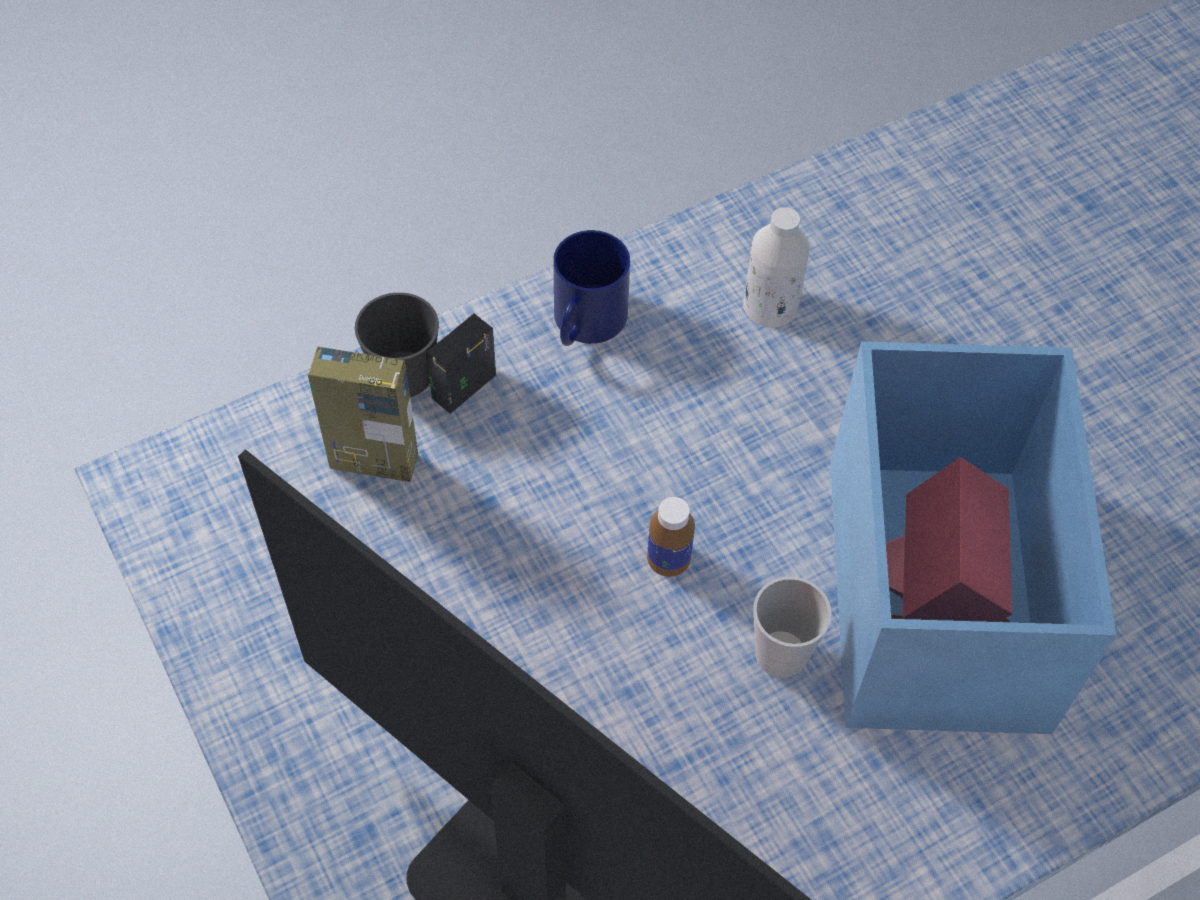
- narrower than 0.2 m, the box near 364,413? Reply YES or NO.
- YES
